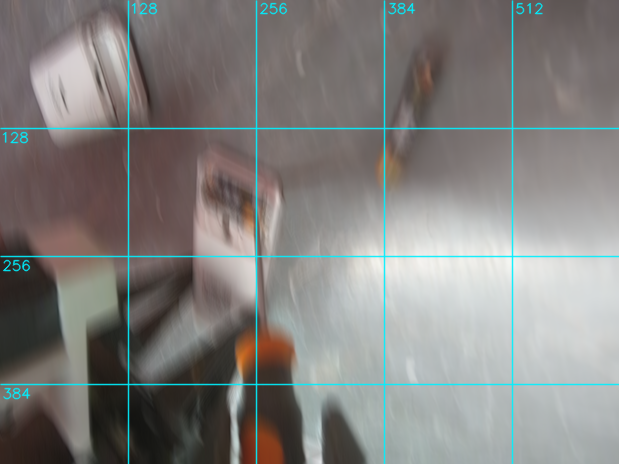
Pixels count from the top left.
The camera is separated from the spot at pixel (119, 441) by 146 mm.
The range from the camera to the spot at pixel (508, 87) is 117 mm.
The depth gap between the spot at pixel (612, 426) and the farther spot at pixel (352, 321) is 47 mm.
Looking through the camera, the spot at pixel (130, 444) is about 146 mm away.
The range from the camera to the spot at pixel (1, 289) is 92 mm.
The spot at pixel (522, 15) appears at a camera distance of 109 mm.
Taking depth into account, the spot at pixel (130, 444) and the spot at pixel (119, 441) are 5 mm apart.
